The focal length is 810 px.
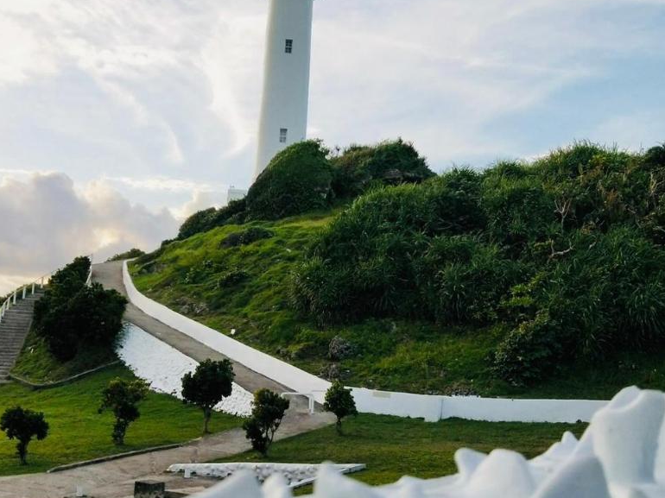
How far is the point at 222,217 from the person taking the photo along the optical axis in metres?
37.3

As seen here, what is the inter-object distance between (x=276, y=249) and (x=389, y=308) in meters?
8.02

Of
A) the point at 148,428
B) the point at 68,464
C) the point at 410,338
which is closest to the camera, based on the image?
the point at 68,464

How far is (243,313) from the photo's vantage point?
22.2 metres

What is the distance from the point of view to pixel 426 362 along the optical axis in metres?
17.0

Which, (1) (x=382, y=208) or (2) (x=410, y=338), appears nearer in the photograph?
(2) (x=410, y=338)

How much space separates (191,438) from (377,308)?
690cm

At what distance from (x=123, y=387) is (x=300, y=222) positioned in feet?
59.4

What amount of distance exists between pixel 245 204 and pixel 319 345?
18.1m

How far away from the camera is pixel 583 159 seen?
914 inches

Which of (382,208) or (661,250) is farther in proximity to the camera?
(382,208)

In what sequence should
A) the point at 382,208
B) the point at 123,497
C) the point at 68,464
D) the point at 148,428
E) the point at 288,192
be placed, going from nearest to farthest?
the point at 123,497 → the point at 68,464 → the point at 148,428 → the point at 382,208 → the point at 288,192

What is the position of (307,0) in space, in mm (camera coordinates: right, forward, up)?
(-1145, 37155, 11330)

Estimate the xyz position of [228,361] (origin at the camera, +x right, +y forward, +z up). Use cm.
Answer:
(-190, 1459, -205)

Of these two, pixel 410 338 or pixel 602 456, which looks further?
pixel 410 338

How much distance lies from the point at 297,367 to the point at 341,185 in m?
18.8

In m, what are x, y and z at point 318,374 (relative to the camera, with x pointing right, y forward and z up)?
(-0.31, 17.37, -2.70)

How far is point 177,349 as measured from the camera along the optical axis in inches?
774

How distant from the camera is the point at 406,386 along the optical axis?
53.4 ft

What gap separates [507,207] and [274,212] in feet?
46.7

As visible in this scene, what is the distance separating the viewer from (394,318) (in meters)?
19.4

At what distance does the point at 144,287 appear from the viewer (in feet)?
91.6

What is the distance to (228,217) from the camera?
1452 inches
